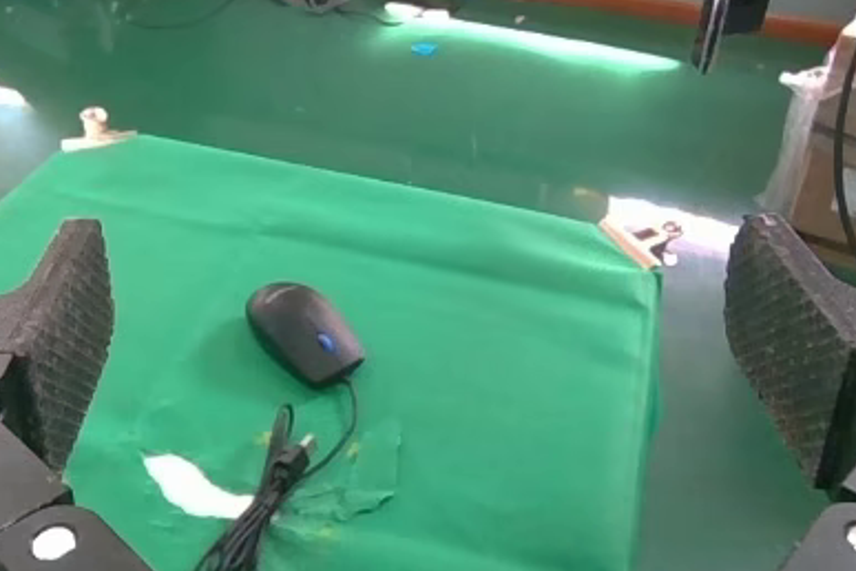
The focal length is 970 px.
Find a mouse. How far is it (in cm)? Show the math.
Location: (301, 330)
Edges: (263, 285), (341, 379)
Apparent size = √((341 - 263)² + (379 - 285)²) = 122 px
Physical size ≈ 9.5 cm
Depth = focal length × physical size / apparent size = 970 × 9.5 / 122 = 75.5 cm
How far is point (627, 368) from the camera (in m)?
0.73
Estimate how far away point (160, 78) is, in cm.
275.9
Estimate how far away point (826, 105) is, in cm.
188.8
